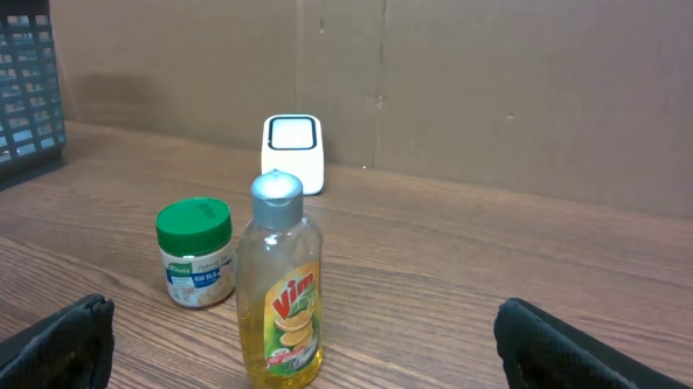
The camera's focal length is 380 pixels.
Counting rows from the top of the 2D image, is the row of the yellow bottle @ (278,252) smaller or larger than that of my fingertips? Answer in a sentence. The row number is smaller for the yellow bottle @ (278,252).
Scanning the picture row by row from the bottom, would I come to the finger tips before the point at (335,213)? Yes.
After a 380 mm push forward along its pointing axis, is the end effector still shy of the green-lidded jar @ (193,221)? no
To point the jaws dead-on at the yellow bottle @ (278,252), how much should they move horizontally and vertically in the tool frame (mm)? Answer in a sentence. You'd move 23 mm to the left and 65 mm down.
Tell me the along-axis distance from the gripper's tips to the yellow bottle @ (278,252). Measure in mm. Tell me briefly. 116 mm ahead.
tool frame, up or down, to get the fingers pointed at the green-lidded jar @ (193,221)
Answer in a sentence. Move down.
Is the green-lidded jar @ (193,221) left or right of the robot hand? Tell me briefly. Hmm, left.
